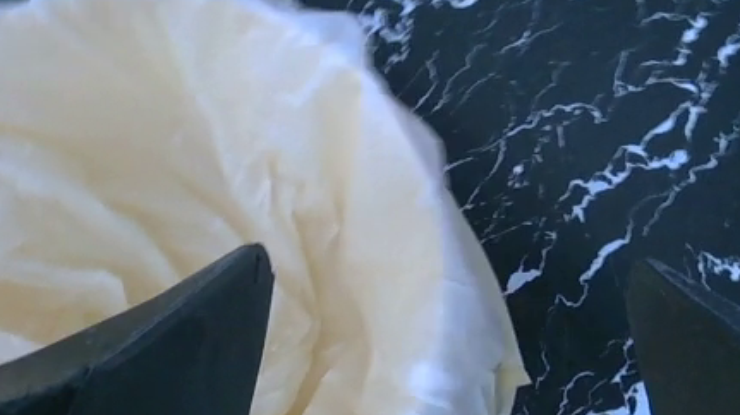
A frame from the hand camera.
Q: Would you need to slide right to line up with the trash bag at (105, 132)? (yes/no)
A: no
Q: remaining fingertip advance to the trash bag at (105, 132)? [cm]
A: 14.6 centimetres
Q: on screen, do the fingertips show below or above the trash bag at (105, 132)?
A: below
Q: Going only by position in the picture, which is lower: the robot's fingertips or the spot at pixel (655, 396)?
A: the spot at pixel (655, 396)
